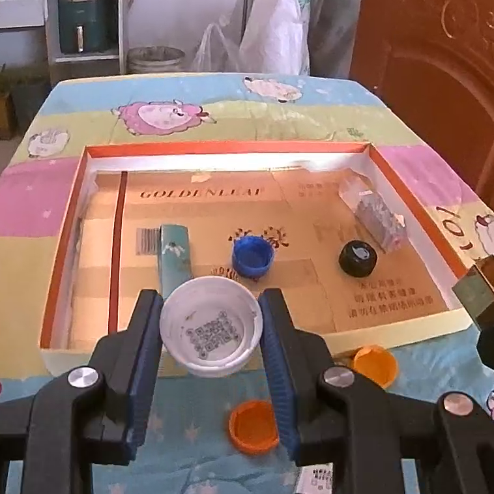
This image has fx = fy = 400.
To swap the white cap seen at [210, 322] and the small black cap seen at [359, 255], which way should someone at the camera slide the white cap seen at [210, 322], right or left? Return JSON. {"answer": "right"}
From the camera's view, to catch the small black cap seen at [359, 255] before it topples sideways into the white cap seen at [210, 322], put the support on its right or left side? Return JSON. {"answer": "left"}
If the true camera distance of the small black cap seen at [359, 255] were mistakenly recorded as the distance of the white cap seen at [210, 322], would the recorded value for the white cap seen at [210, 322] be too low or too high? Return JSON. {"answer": "too high"}
